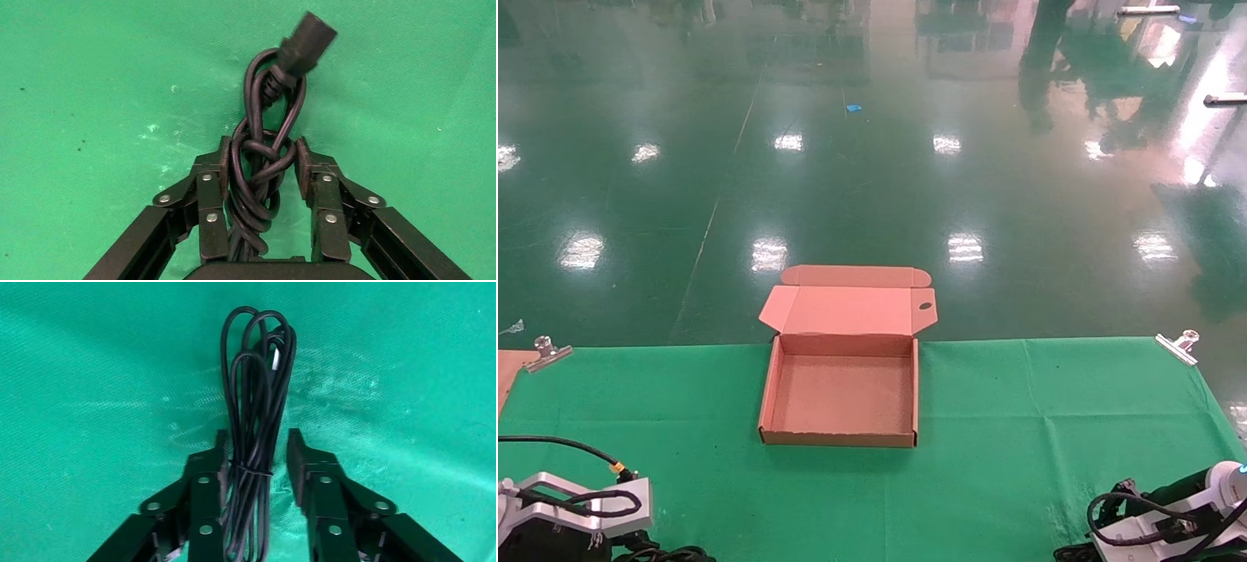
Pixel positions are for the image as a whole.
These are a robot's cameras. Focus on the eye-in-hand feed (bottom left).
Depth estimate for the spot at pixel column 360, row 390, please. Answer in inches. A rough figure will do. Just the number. 7
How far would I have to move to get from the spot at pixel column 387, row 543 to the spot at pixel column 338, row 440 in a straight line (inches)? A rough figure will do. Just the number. 4
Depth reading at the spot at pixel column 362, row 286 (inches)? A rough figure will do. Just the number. 6
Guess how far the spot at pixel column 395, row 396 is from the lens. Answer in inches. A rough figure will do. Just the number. 7
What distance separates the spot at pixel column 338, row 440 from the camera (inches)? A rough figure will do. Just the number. 7
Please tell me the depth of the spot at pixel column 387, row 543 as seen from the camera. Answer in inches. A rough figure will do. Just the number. 3
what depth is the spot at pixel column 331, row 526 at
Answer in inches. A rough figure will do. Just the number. 3
